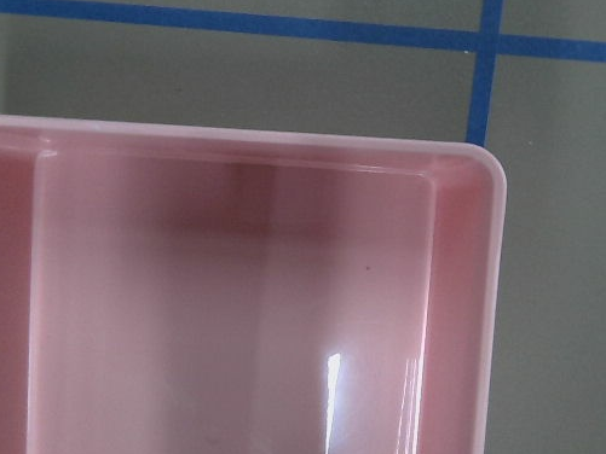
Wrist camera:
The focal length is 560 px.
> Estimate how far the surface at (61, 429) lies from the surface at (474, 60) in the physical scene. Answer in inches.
12.1in
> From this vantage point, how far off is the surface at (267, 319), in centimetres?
30.9cm
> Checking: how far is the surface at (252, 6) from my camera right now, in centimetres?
29.4cm
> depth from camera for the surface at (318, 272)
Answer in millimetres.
303mm
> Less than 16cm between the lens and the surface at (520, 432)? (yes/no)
No
